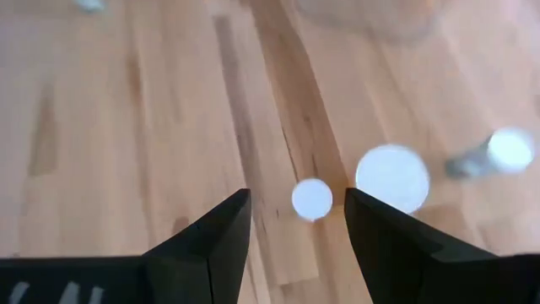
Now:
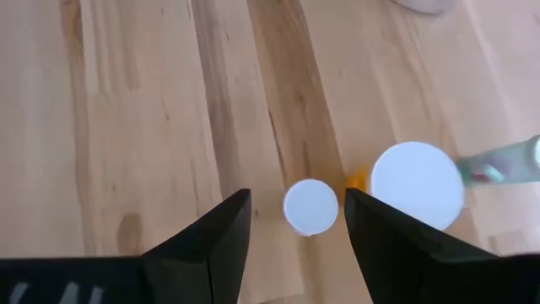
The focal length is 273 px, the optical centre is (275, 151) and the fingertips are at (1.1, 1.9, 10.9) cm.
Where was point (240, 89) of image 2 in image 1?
[259, 117]
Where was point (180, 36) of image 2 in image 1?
[211, 80]
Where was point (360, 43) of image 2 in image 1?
[354, 71]
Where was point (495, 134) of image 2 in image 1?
[474, 134]
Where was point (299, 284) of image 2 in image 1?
[314, 268]
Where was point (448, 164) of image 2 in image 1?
[417, 164]
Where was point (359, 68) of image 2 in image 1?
[354, 91]
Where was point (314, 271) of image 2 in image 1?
[326, 258]
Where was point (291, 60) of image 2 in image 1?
[298, 90]
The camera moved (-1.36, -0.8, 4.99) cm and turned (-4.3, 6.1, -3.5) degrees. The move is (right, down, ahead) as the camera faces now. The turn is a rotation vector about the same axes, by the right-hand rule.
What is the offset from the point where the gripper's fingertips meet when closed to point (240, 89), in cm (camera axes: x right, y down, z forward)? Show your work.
In image 1: (259, 117)
Lens distortion: small
Corrected for the turn = (259, 117) rotated by (4.3, -6.1, 3.5) degrees = (232, 94)
Shift in x = 232 - 240 = -8 px, too small to triangulate
Depth by eye ≈ 20.4 cm
Right of the camera = (x - centre x) × depth / focal length = (240 - 275) × 20.4 / 273 = -2.6 cm
Down from the camera = (y - centre y) × depth / focal length = (89 - 151) × 20.4 / 273 = -4.6 cm
Offset = (right, down, depth) - fingertips = (-2.6, -4.6, 20.4) - (1.1, 1.9, 10.9) = (-3.7, -6.5, 9.5) cm
Between the fingers? no
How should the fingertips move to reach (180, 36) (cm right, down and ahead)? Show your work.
In image 1: (211, 80)
Lens distortion: small
Corrected for the turn = (211, 80) rotated by (4.3, -6.1, 3.5) degrees = (183, 50)
Shift in y = 50 - 36 = 14 px
Pixels from centre = 50 - 151 = -101 px
Depth = (focal length × move down - pixels from centre × move ahead) / shift = (273 × (-0.8) - (-101) × 4.99) / 14 = (-218.4 - (-503.99)) / 14 = 285.59 / 14 = 20.4 cm
Right of the camera = (x - centre x) × depth / focal length = (180 - 275) × 20.4 / 273 = -7.1 cm
Down from the camera = (y - centre y) × depth / focal length = (36 - 151) × 20.4 / 273 = -8.6 cm
Offset = (right, down, depth) - fingertips = (-7.1, -8.6, 20.4) - (1.1, 1.9, 10.9) = (-8.2, -10.5, 9.5) cm
Between the fingers? no
